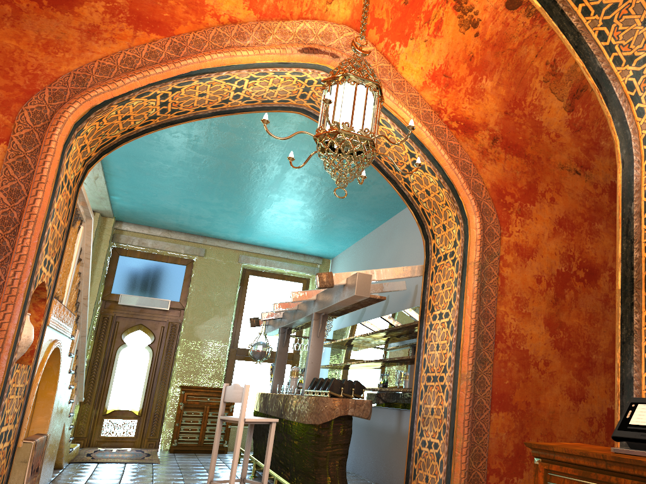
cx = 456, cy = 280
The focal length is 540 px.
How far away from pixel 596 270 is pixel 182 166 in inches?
243

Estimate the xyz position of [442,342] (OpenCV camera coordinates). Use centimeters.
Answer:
(-10, 67, 582)

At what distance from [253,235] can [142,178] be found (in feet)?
9.72

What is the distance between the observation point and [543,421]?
572cm

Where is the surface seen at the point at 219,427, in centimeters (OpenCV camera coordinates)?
(-268, 171, 624)

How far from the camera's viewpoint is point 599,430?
6064 millimetres

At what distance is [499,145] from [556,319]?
2071 millimetres

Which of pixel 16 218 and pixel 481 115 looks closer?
pixel 16 218

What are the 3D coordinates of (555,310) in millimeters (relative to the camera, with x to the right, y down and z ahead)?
(1162, 336, 6036)

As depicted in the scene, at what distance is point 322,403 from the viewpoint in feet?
19.6

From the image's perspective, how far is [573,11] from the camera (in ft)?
11.9

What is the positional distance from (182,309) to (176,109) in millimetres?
7210

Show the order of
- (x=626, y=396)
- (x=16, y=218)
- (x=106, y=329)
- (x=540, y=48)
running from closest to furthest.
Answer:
(x=626, y=396)
(x=16, y=218)
(x=540, y=48)
(x=106, y=329)

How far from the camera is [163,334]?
1120cm

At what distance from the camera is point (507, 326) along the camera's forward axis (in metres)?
5.69

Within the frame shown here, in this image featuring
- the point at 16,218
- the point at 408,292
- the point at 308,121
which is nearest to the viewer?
the point at 16,218

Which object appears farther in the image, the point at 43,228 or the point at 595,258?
the point at 595,258

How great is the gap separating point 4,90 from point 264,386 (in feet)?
28.9

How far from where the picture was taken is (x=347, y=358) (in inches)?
408

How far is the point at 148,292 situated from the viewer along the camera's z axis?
11.1 m

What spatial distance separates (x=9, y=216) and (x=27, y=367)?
128cm

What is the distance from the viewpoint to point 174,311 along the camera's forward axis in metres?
11.4

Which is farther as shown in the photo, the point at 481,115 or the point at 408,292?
the point at 408,292
